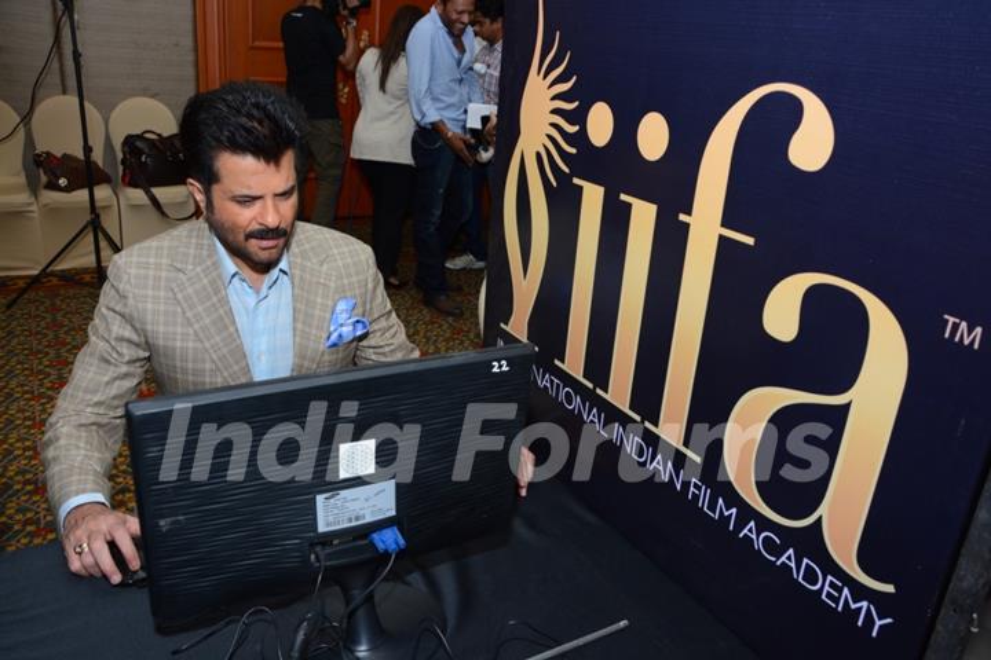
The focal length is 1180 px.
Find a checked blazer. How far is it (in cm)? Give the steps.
Position in the image: (198, 338)
Opposite edges: (47, 424), (372, 256)
Apparent size = sqrt((372 - 47)^2 + (424 - 256)^2) = 366 px
True size: about 53.1 cm
Distance from the camera = focal length * true size / apparent size = 1180 * 53.1 / 366 = 171.2 cm
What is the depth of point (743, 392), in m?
1.549
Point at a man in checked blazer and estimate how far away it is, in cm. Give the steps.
Position in the image: (211, 305)
Opposite edges: (62, 545), (302, 120)
Apparent size = sqrt((302 - 62)^2 + (545 - 120)^2) = 488 px
True size: about 70.4 cm
Distance from the camera = focal length * true size / apparent size = 1180 * 70.4 / 488 = 170.2 cm
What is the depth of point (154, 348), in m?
1.717
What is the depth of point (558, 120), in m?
1.841
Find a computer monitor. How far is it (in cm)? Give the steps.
Position in the image: (320, 473)
Opposite edges: (143, 528), (526, 410)
Apparent size = sqrt((526 - 143)^2 + (528 - 410)^2) = 401 px
True size: about 45.2 cm
Distance from the camera = focal length * true size / apparent size = 1180 * 45.2 / 401 = 133.0 cm
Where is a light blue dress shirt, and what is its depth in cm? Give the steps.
Position in the image: (253, 333)
Opposite edges: (61, 528), (289, 278)
Apparent size = sqrt((289 - 61)^2 + (528 - 278)^2) = 338 px
True size: about 51.6 cm
Distance from the camera = focal length * true size / apparent size = 1180 * 51.6 / 338 = 180.1 cm
